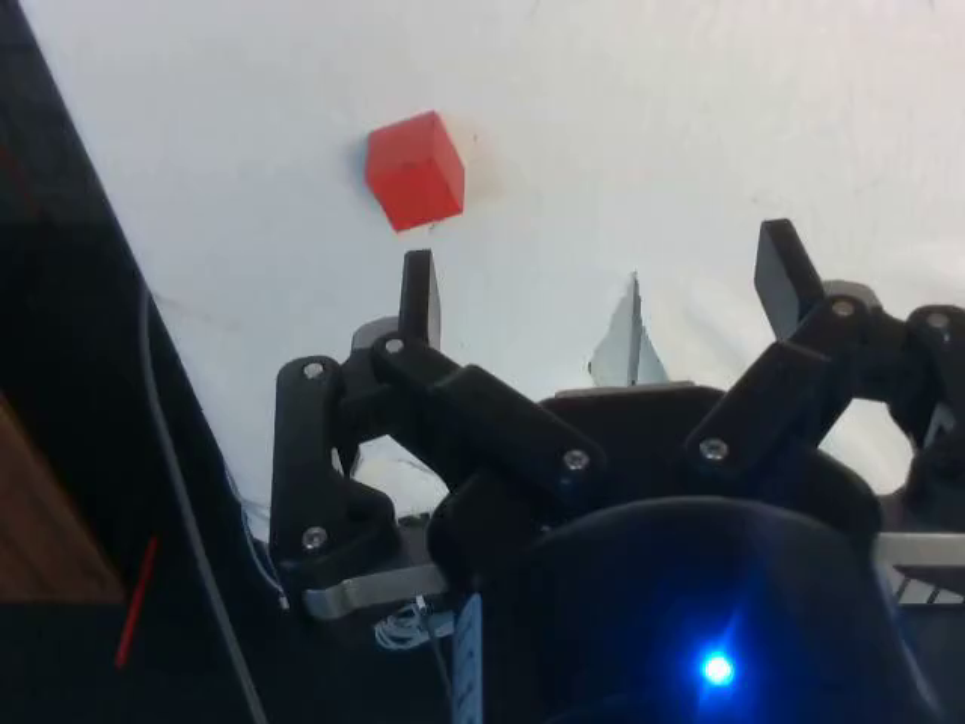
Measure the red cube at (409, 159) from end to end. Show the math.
Real size ≈ 6.9 cm
Opposite edges: (396, 122), (432, 223)
Size in the image = √((432 - 396)² + (223 - 122)²) = 107 px
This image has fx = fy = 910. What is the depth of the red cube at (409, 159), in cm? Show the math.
Depth = focal length · real size / size in the image = 910 · 6.9 / 107 = 58.7 cm
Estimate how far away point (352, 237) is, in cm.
67.6
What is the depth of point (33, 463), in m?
0.978
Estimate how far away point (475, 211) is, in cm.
65.6
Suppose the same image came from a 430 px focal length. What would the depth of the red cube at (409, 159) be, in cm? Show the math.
Depth = focal length · real size / size in the image = 430 · 6.9 / 107 = 27.7 cm
